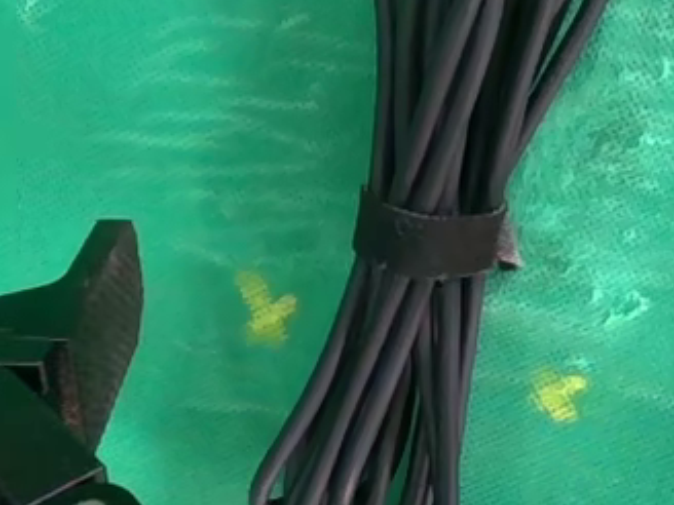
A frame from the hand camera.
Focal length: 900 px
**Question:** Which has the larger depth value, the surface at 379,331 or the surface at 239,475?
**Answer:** surface at 239,475

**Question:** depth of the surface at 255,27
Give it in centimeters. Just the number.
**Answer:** 17.2

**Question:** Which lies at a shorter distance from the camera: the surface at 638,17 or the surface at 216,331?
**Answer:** surface at 638,17

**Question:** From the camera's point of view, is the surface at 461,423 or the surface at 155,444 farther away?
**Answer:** surface at 155,444

